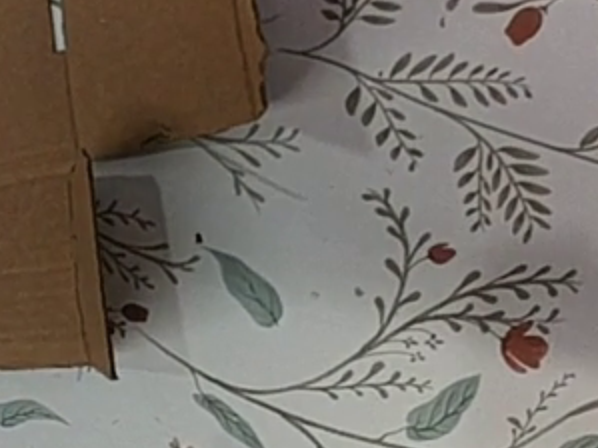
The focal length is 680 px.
Is the surface at (483, 241) at less than 15 inches from the camera?
Yes
What depth does the camera see the surface at (155, 233) at? No need to be exact.
7 inches
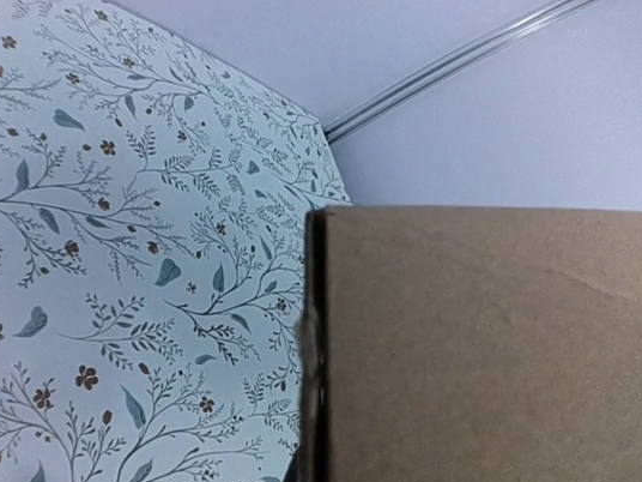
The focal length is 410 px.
Is the surface at (297, 306) at less than 10 inches from the camera?
No
What depth does the camera see the surface at (393, 74) at? No need to be exact.
29 inches
